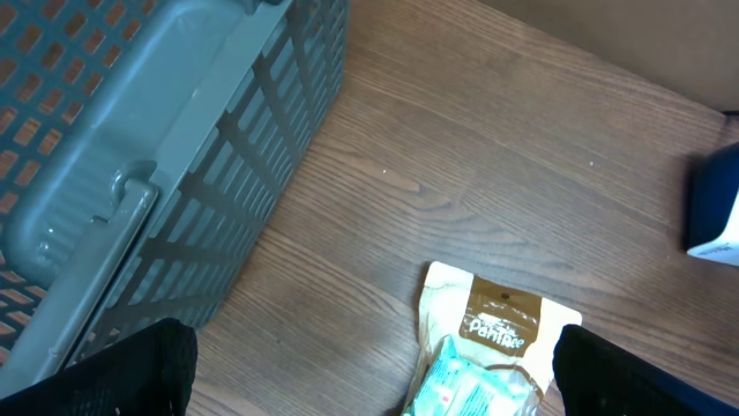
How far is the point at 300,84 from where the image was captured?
28.4 centimetres

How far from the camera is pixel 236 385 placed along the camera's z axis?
1.245 ft

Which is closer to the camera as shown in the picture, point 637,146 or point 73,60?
point 73,60

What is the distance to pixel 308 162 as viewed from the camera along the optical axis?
1.405 ft

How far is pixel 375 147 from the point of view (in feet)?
1.419

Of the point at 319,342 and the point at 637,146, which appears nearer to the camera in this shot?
the point at 319,342

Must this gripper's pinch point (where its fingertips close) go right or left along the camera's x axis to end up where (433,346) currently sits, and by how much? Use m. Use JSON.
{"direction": "right", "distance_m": 0.062}

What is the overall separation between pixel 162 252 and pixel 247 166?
0.083m

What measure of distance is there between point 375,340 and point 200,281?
0.608 ft

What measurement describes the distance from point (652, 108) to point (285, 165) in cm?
43.6

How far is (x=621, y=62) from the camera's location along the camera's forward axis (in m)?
0.452

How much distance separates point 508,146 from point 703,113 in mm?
242

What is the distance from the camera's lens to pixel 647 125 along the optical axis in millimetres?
441

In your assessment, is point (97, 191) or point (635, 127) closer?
point (97, 191)

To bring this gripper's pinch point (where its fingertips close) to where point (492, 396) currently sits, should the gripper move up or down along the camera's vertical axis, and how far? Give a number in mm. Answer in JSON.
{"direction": "down", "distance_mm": 130}

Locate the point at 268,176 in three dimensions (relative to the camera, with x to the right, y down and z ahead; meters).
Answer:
(-0.089, -0.028, 0.324)

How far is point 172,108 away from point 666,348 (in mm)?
598

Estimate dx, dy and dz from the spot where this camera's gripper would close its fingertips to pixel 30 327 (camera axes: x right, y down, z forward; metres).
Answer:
(-0.142, 0.016, 0.060)

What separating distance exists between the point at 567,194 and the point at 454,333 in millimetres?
207

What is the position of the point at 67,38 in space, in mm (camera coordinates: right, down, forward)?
(-290, -163, 355)

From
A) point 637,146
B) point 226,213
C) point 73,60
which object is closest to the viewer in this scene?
point 226,213

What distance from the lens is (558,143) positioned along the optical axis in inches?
17.12

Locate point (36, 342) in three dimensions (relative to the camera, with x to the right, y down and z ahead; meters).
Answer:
(-0.139, 0.056, 0.155)

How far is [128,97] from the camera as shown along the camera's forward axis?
425mm

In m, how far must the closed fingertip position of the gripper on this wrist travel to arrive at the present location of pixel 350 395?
0.323

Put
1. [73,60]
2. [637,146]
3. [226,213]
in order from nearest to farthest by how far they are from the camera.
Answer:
[226,213] < [73,60] < [637,146]

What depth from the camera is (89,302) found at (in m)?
0.160
